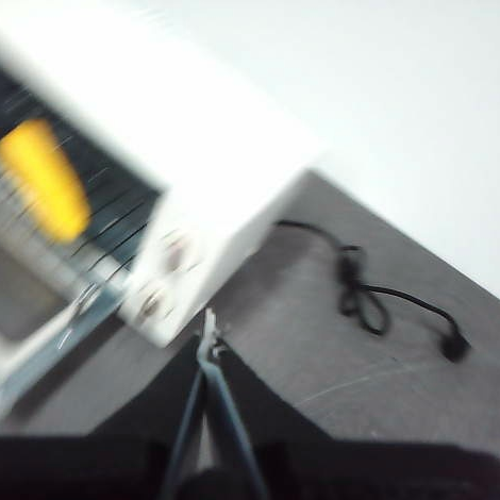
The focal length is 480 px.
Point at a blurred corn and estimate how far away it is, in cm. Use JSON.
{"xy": [45, 178], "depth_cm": 45.9}
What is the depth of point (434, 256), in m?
0.842
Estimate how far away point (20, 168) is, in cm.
46.4
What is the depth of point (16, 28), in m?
0.445
